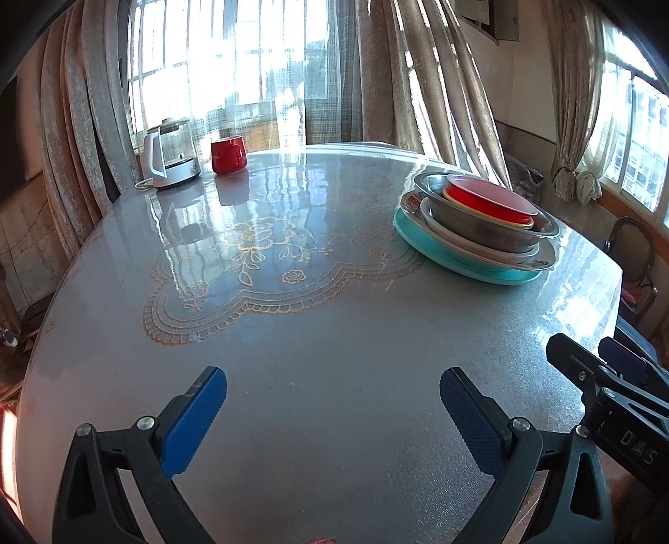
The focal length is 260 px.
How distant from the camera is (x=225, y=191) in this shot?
0.430m

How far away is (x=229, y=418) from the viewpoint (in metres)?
0.127

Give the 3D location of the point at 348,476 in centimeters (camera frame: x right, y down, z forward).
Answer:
(0.8, 9.3, 10.5)

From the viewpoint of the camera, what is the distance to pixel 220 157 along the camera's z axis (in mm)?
507

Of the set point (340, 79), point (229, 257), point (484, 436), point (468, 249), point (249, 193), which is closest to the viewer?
point (484, 436)

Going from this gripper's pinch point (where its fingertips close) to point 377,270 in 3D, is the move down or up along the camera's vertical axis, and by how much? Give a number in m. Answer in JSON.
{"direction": "up", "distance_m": 0.054}

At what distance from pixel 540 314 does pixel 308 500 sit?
0.246 m

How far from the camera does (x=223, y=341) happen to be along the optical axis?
0.557 feet

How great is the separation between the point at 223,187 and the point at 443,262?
0.428m

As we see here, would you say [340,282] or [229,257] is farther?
[229,257]

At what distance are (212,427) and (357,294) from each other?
14.7 centimetres

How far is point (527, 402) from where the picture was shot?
12.5cm

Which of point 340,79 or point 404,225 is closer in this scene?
point 404,225

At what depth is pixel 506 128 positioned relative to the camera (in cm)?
159.5

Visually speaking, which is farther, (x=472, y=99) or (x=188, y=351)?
(x=472, y=99)

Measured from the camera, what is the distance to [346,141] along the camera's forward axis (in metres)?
1.097

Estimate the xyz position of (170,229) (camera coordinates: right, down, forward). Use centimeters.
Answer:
(-24.0, -9.2, 31.9)

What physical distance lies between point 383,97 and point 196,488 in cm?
129.6

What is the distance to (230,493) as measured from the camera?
0.303 ft

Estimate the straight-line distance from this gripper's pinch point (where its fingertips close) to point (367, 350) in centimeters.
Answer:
4.4

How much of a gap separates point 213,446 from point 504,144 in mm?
2711

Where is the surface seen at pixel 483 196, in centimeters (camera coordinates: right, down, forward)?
(15.0, -9.4, 21.2)

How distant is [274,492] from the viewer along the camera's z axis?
96mm

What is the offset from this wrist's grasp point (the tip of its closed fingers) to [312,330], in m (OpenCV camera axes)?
(-0.014, -0.007, 0.050)

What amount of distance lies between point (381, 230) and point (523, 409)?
24.1 centimetres

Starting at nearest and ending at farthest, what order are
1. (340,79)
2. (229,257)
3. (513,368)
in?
1. (513,368)
2. (229,257)
3. (340,79)

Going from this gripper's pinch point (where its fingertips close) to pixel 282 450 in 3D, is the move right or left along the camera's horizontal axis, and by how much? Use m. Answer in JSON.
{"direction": "left", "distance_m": 0.026}
